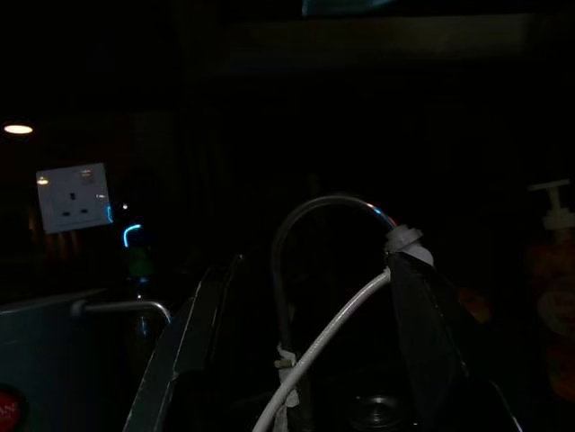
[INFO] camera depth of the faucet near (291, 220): 0.438 m
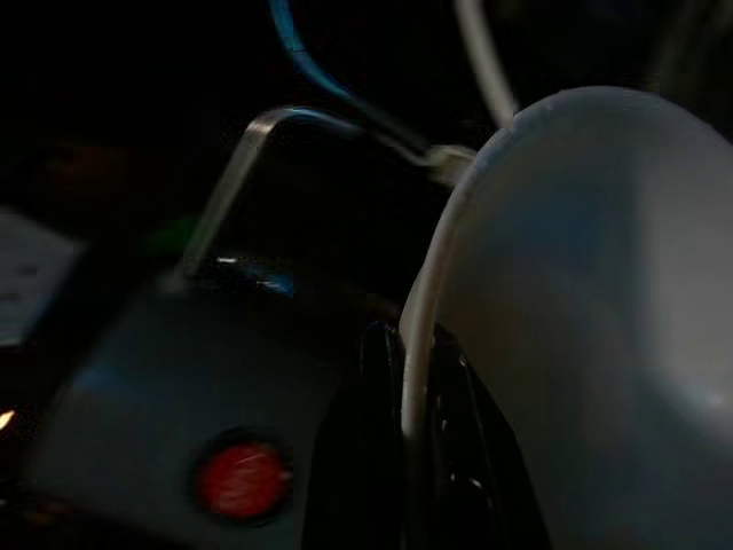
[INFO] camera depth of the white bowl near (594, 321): 0.145 m
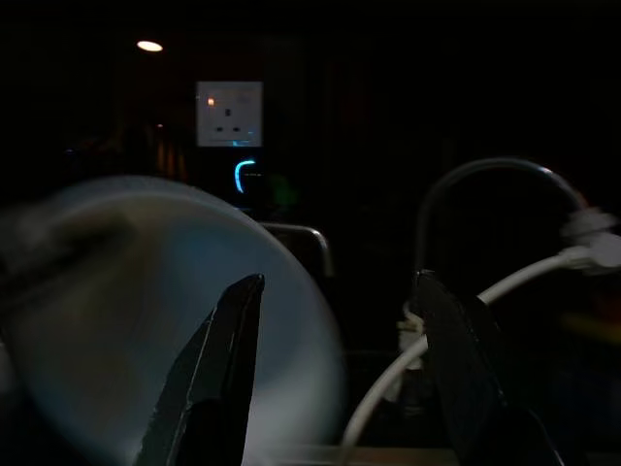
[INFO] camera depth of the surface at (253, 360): 0.090 m
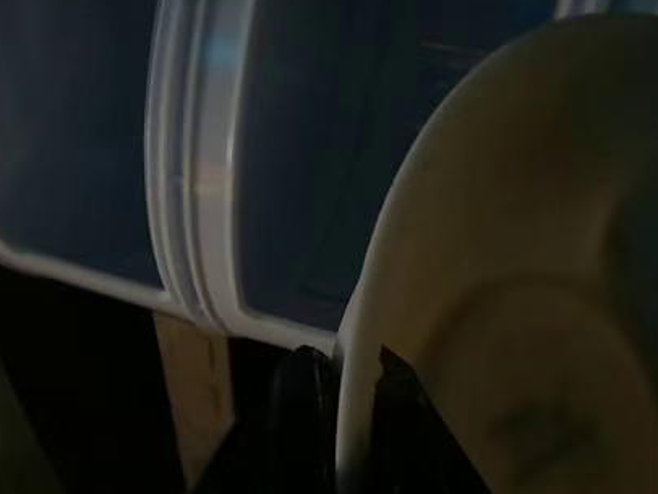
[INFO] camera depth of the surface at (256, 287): 0.225 m
